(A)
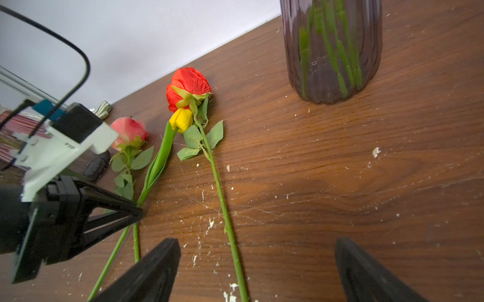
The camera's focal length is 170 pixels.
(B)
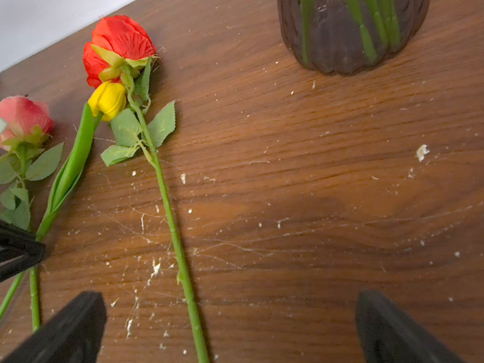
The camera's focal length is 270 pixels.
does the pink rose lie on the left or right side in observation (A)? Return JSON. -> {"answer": "left"}
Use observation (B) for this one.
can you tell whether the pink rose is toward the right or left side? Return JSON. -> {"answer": "left"}
